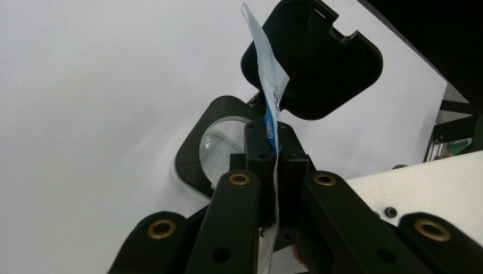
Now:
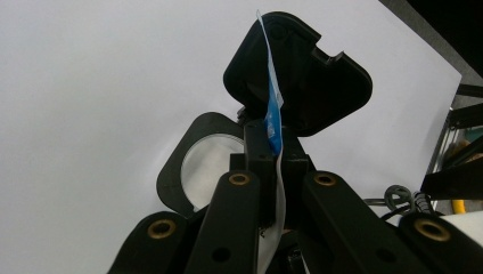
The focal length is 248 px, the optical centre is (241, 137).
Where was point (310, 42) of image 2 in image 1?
[327, 22]
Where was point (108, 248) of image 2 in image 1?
[116, 235]
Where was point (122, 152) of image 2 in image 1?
[132, 140]
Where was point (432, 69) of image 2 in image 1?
[420, 75]
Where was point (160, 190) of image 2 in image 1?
[179, 165]
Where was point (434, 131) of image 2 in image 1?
[425, 133]
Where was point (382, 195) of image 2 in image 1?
hidden
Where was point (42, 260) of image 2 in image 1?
[49, 246]
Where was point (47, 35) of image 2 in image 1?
[63, 27]
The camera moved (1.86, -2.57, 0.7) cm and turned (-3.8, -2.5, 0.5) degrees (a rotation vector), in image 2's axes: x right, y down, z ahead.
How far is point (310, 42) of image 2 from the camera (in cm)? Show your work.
Same point in image 1: (327, 22)
Lens distortion: small
Corrected for the turn = (327, 22) rotated by (3.8, 2.5, -0.5) degrees = (341, -2)
Parallax in y = -2 − 42 = -44 px
Pixels from centre = -2 − 137 = -139 px
Depth = (focal length × move down − pixels from centre × move ahead) / parallax = (248 × (-2.57) − (-139) × 0.7) / (-44) = (-637.36 − (-97.3)) / (-44) = -540.06 / (-44) = 12.3 cm
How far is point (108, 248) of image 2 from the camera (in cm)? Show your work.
Same point in image 1: (116, 235)
Lens distortion: small
Corrected for the turn = (116, 235) rotated by (3.8, 2.5, -0.5) degrees = (133, 216)
Parallax in y = 216 − 248 = -32 px
Pixels from centre = 216 − 137 = 79 px
Depth = (focal length × move down − pixels from centre × move ahead) / parallax = (248 × (-2.57) − 79 × 0.7) / (-32) = (-637.36 − 55.3) / (-32) = -692.66 / (-32) = 21.6 cm
